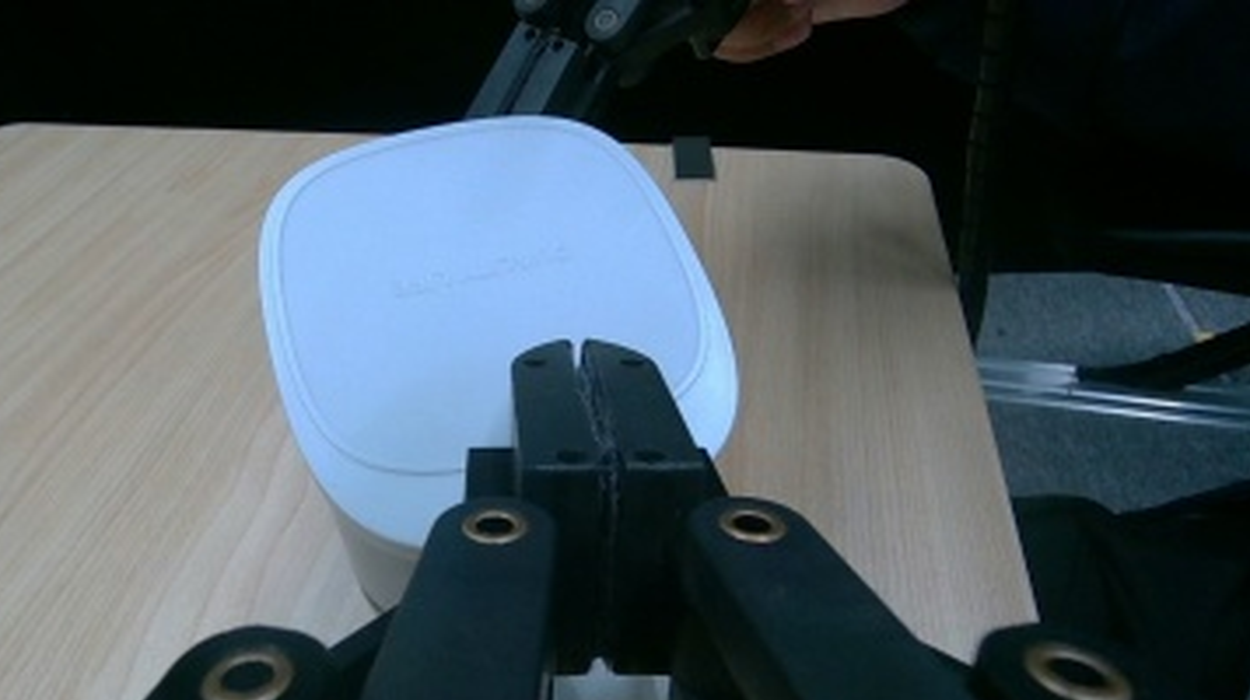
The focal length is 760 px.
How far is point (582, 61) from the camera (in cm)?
18.1
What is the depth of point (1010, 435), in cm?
105.6
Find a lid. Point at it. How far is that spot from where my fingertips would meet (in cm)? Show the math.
Where the fingertips would meet: pixel (589, 433), depth ≈ 11.2 cm
Lid: pixel (474, 239), depth ≈ 14.8 cm
Forward = object depth − fingertip depth = 14.8 − 11.2 = 3.6 cm
Right of the fingertips ≈ -1.9 cm
Down from the fingertips ≈ -3.7 cm
Total distance = √(forward² + right² + down²) = √(3.6² + (-1.9)² + (-3.7)²) = 5.5 cm
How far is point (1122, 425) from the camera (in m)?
1.052
